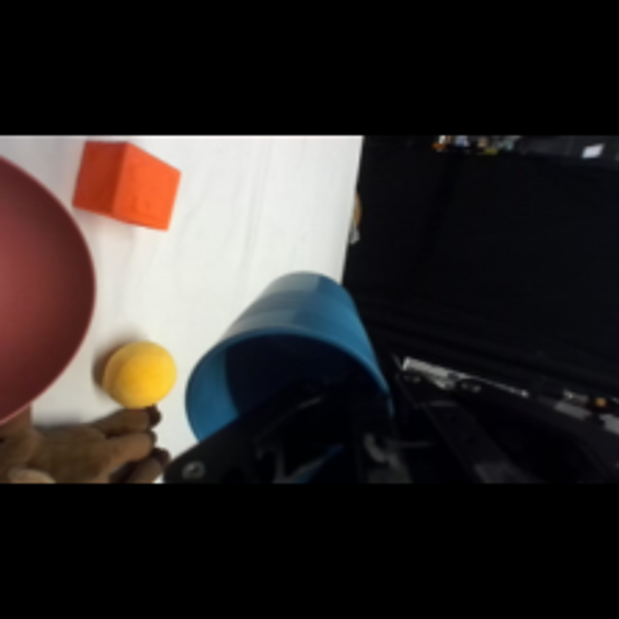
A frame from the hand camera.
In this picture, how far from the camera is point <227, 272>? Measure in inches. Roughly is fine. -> I'd estimate 18 inches.
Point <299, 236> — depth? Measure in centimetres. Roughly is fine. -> Around 59 centimetres.
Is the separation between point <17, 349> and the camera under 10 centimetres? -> No.
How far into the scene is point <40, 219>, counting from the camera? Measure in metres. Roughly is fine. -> That's 0.22 metres.
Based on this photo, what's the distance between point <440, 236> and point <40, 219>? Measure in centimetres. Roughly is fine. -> Somewhere around 104 centimetres.
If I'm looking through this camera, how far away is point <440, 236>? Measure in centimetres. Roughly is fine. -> Around 106 centimetres.
